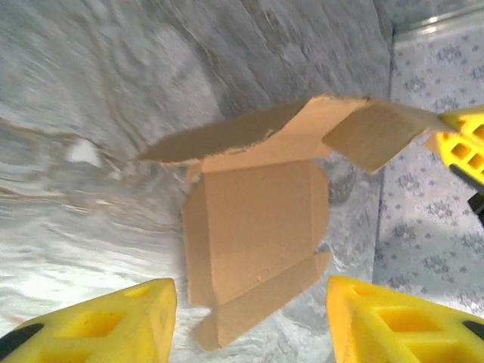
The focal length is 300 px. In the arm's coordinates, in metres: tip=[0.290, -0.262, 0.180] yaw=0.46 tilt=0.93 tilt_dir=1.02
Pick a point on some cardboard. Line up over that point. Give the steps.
Cardboard: at (255, 208)
Going straight down, the gripper lands at: (71, 231)
Error right in the picture ≈ 0.189 m
Error up in the picture ≈ 0.002 m
Picture right, in the arm's axes = (cos(yaw), sin(yaw)) = (cos(0.46), sin(0.46)) = (0.896, 0.444)
Picture up, in the arm's axes = (-sin(yaw), cos(yaw)) = (-0.444, 0.896)
Move = error right × picture right + error up × picture up = 0.189 × (0.896, 0.444) + 0.002 × (-0.444, 0.896) = (0.168, 0.086) m
Goal = tip + move = (0.290, -0.262) + (0.168, 0.086) = (0.458, -0.176) m
Length of the move = √(0.168² + 0.086²) = 0.189 m
Lined up already (within 0.02 m)? 0.189 ≥ 0.02, so no
